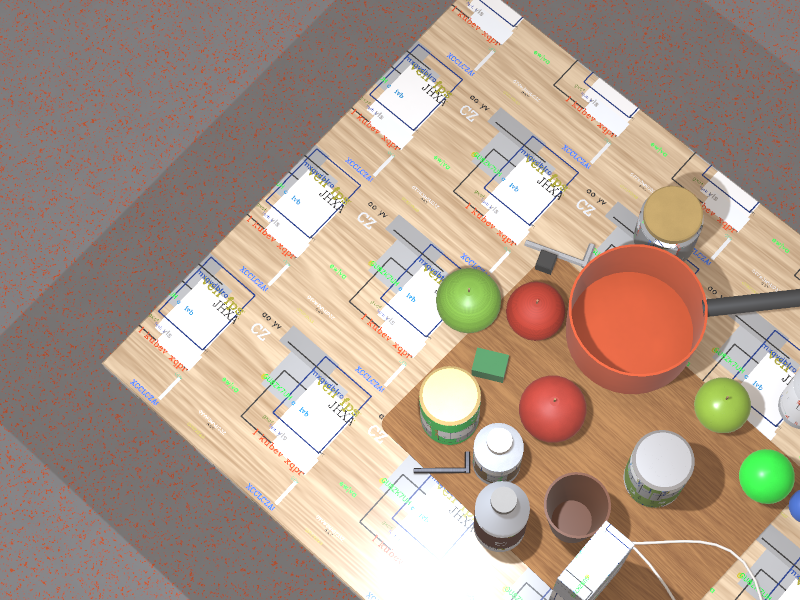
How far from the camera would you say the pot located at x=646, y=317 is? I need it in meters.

2.23 m.

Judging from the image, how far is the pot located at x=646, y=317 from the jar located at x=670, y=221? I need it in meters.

0.14 m.

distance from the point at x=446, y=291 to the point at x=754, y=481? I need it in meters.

0.44 m.

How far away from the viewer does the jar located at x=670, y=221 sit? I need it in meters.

2.17 m.

